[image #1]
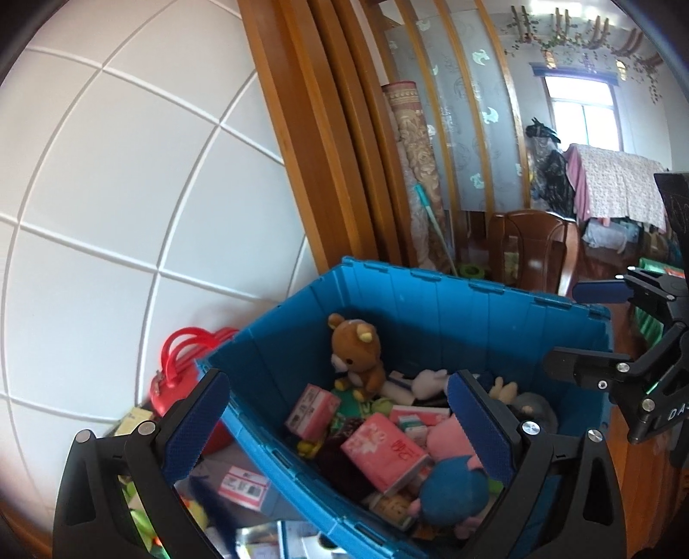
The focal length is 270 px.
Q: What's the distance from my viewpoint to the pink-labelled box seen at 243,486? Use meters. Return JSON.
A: {"answer_m": 0.419}
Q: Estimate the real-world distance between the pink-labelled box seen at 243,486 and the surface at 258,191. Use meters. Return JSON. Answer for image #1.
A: {"answer_m": 0.759}
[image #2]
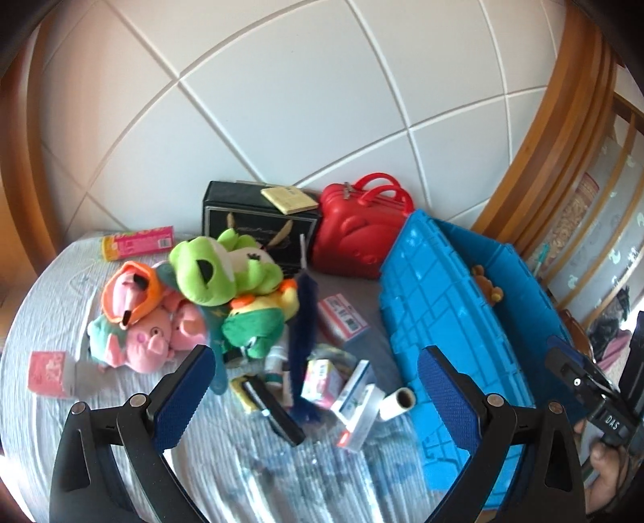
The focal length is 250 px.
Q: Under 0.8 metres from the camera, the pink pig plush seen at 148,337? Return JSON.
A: {"answer": true}
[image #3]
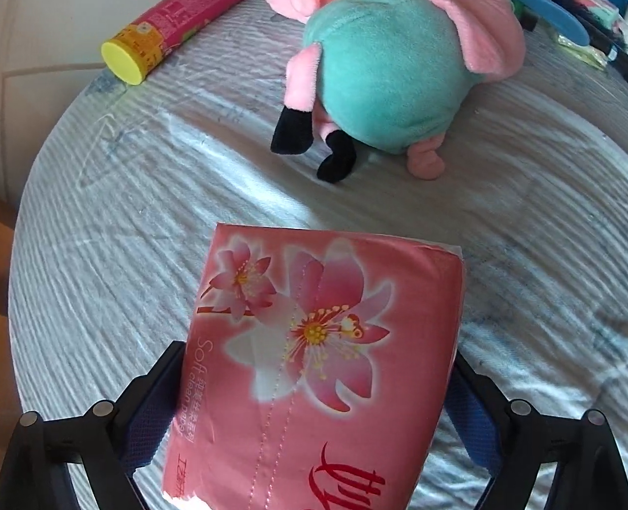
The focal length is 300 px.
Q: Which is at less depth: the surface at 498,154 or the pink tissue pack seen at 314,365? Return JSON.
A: {"answer": "pink tissue pack seen at 314,365"}
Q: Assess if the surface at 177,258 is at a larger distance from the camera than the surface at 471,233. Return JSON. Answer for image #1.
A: {"answer": false}
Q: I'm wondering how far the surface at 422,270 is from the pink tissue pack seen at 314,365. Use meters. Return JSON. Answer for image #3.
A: {"answer_m": 0.040}
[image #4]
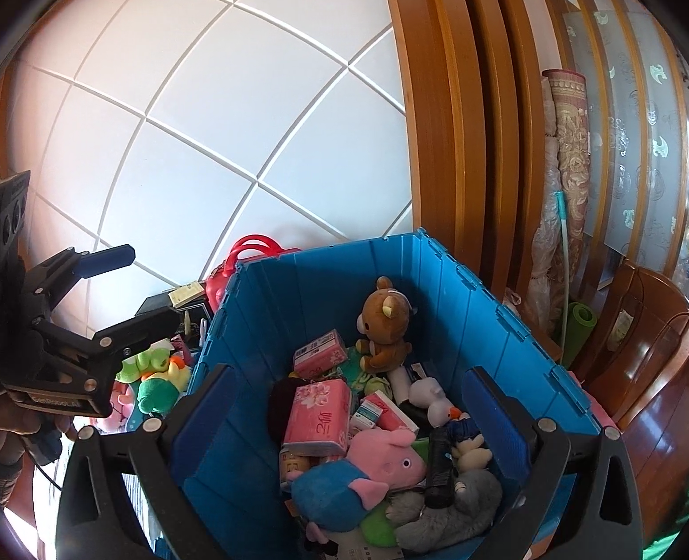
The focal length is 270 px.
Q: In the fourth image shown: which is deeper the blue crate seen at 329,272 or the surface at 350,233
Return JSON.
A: {"answer": "surface at 350,233"}
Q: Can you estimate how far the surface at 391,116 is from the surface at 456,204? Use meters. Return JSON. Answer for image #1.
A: {"answer_m": 0.636}
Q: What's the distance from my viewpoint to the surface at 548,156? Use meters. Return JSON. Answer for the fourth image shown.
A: {"answer_m": 0.702}
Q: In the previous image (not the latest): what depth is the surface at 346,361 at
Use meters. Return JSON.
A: {"answer_m": 0.078}
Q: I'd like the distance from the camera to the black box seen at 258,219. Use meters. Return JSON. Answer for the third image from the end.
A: {"answer_m": 0.546}
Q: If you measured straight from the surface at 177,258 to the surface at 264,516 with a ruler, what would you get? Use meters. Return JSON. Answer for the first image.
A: {"answer_m": 0.625}
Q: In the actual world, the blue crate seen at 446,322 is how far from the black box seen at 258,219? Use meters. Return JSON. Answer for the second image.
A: {"answer_m": 0.442}
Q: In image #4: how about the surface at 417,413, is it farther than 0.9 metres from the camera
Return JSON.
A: {"answer": false}
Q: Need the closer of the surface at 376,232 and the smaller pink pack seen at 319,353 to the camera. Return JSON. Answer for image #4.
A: {"answer": "smaller pink pack seen at 319,353"}
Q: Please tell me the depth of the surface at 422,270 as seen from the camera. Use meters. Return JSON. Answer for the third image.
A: {"answer_m": 0.081}
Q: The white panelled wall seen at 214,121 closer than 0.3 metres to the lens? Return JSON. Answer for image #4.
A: {"answer": false}
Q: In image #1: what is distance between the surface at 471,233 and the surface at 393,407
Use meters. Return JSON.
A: {"answer_m": 1.358}
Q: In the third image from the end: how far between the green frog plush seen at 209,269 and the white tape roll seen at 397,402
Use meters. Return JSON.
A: {"answer_m": 0.388}
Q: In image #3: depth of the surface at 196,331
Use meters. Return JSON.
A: {"answer_m": 0.093}
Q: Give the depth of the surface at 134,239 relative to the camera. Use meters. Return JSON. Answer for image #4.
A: {"answer_m": 0.678}
